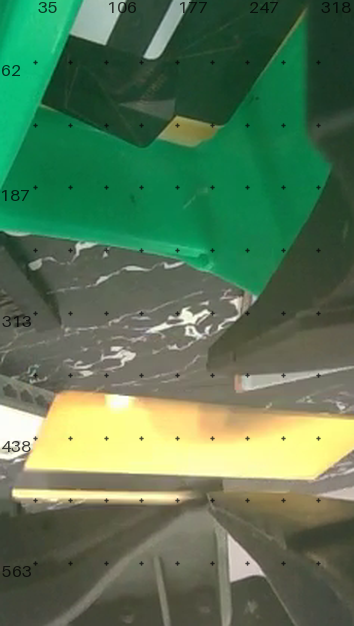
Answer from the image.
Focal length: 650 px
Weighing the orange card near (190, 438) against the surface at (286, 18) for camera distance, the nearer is the orange card near (190, 438).
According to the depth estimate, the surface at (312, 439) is 16.3 cm from the camera.
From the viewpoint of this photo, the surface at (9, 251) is 28.5 cm away.
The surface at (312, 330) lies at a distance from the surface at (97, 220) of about 15.0 cm.
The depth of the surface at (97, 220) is 22.8 cm.
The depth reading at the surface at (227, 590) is 22.3 cm.
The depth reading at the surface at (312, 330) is 8.9 cm.
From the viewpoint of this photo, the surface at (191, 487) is 17.9 cm away.
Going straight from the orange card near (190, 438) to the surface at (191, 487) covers 3.0 cm.
